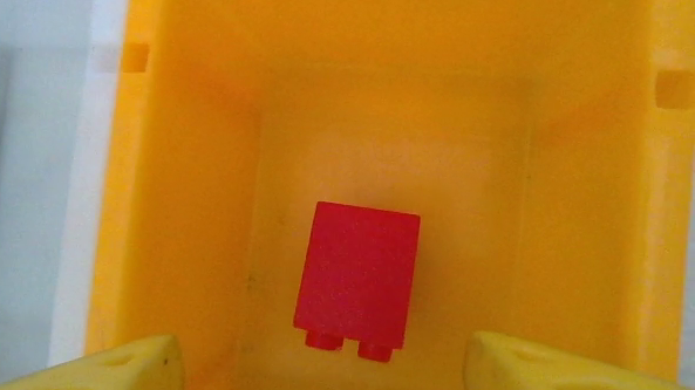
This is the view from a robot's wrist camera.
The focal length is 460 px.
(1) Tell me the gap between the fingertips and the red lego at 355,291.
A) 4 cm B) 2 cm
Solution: A) 4 cm
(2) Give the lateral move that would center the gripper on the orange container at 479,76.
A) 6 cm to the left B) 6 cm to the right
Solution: B) 6 cm to the right
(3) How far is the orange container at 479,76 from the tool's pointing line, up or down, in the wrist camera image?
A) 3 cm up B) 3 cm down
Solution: A) 3 cm up
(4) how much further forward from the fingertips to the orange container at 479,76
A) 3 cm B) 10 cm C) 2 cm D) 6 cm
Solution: B) 10 cm
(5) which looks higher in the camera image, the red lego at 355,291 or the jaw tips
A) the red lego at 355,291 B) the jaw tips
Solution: A) the red lego at 355,291
